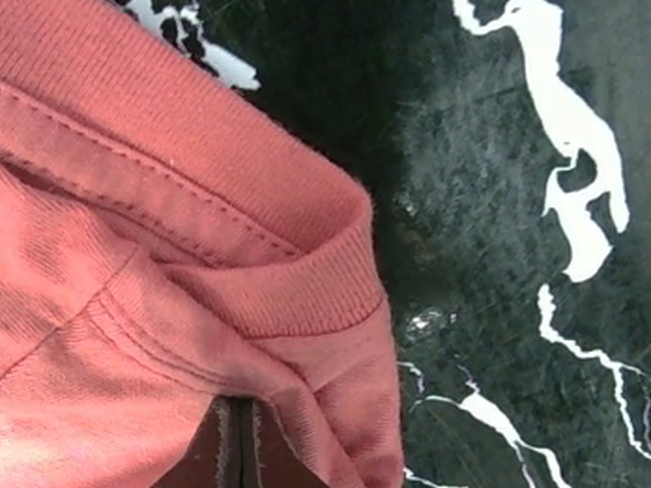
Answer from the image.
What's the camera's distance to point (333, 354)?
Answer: about 12.8 centimeters
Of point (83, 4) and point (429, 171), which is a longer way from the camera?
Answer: point (429, 171)
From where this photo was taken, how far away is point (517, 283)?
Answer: about 13.9 centimeters
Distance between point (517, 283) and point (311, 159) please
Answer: about 4.7 centimeters
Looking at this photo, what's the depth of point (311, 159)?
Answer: about 12.0 centimeters
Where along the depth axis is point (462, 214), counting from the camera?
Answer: about 13.3 centimeters
